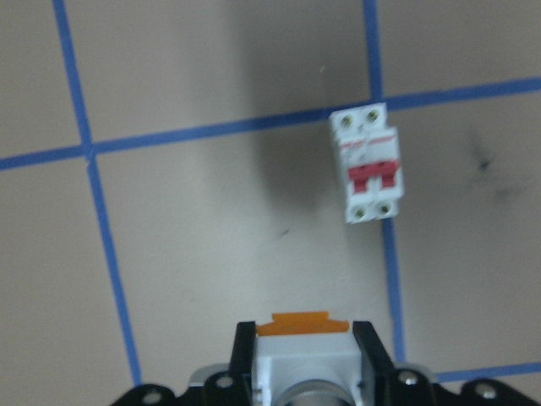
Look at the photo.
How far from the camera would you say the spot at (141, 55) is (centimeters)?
31.0 centimeters

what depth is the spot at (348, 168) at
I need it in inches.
10.7 inches

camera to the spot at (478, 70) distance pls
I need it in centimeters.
30.0 centimeters

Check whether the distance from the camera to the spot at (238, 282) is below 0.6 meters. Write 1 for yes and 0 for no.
1

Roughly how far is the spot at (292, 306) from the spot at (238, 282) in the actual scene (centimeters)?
5.2 centimeters

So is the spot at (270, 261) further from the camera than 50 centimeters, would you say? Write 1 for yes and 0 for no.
0

